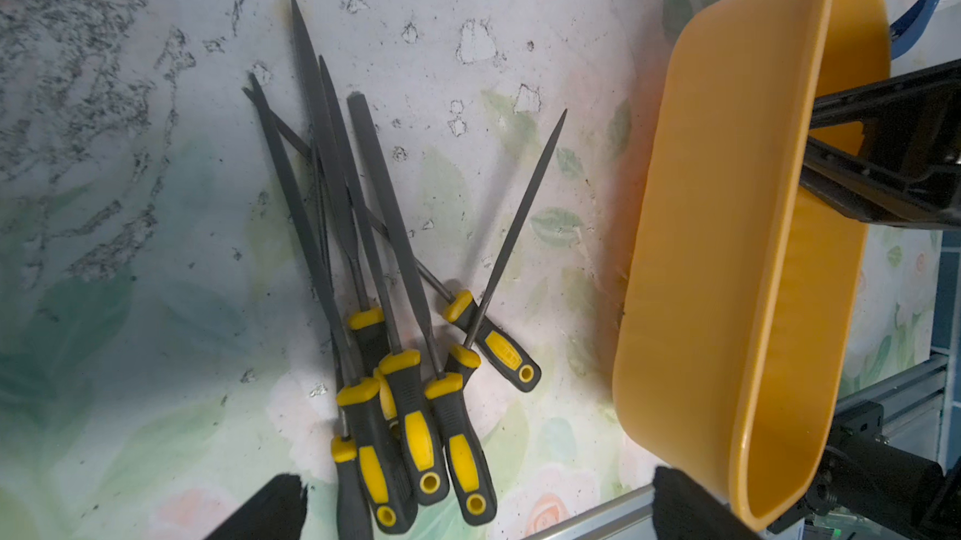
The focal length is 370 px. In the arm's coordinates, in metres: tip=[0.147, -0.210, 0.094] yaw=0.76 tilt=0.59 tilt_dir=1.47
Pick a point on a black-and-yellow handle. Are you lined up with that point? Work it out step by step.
Black-and-yellow handle: pixel (468, 467)
Spot straight below the gripper: (411, 379)
Gap right in the image ≈ 0.020 m
Gap up in the image ≈ -0.036 m
Image right, in the arm's axes = (cos(yaw), sin(yaw)) = (cos(0.76), sin(0.76)) = (0.725, 0.689)
Image up, in the arm's axes = (-sin(yaw), cos(yaw)) = (-0.689, 0.725)
Move = gap right · image right + gap up · image up = 0.020 · (0.725, 0.689) + (-0.036) · (-0.689, 0.725) = (0.039, -0.012) m
Target = tip + move = (0.147, -0.210) + (0.039, -0.012) = (0.186, -0.222) m
Distance to move = √(0.039² + (-0.012)²) = 0.041 m
Lined up (within 0.02 m)? 0.041 ≥ 0.02, so no
